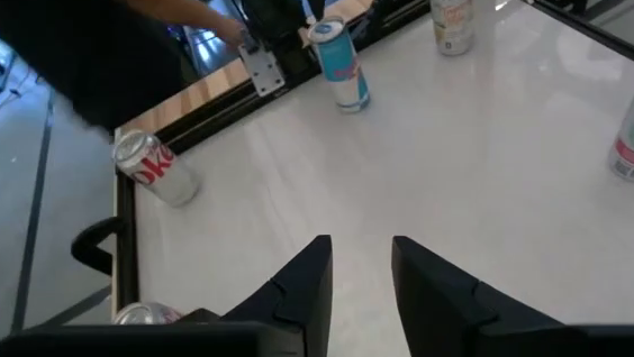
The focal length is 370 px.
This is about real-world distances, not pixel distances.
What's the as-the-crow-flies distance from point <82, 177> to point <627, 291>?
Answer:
~252.8 cm
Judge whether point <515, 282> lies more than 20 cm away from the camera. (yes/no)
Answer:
Yes
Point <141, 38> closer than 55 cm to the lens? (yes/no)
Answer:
No
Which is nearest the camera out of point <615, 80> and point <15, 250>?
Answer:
Point <615, 80>
